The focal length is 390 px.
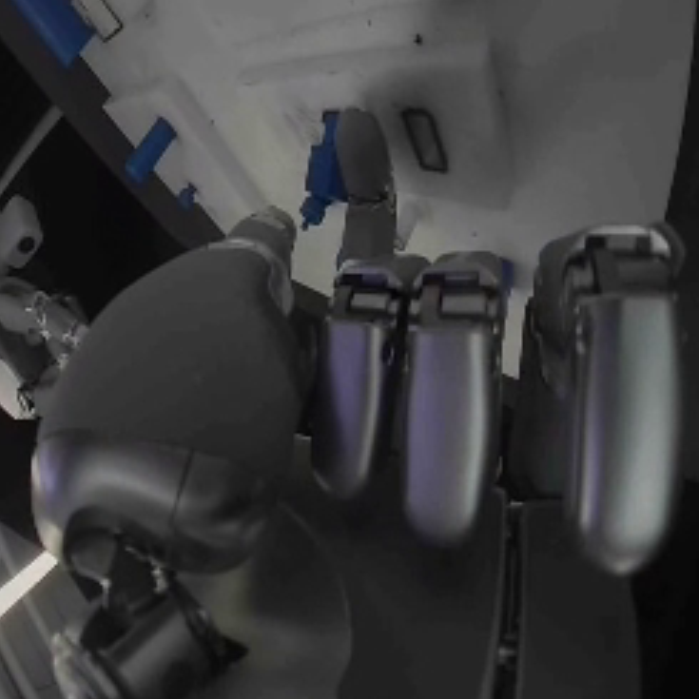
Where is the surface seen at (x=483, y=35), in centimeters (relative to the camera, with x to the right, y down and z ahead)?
(3.7, -6.1, 8.1)

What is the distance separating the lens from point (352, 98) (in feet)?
0.374

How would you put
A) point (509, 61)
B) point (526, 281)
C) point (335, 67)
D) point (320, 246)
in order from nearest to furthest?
point (509, 61) → point (335, 67) → point (526, 281) → point (320, 246)

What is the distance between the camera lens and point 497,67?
86 millimetres

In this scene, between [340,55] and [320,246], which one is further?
[320,246]

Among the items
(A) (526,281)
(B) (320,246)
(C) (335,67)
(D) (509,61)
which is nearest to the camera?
(D) (509,61)

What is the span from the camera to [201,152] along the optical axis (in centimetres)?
20.9

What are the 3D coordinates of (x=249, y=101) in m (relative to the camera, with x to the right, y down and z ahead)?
(-0.042, -0.084, 0.145)

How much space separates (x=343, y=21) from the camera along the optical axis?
9.9 cm

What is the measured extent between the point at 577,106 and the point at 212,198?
247mm

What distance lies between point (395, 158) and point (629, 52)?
0.081 metres

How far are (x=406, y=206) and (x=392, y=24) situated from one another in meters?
0.073

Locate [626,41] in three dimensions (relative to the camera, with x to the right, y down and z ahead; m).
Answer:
(0.065, -0.049, 0.062)

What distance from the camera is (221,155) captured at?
0.690 ft

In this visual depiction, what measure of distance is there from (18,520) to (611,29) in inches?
74.58

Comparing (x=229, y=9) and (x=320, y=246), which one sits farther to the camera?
(x=320, y=246)

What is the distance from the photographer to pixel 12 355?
27.1 centimetres

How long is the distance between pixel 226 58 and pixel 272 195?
0.092 meters

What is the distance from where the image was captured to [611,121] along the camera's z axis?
80 millimetres

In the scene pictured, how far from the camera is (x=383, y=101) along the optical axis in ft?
0.355

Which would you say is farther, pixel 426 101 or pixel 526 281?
pixel 526 281

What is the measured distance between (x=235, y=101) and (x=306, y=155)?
0.049 meters

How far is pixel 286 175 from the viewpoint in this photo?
7.86 inches
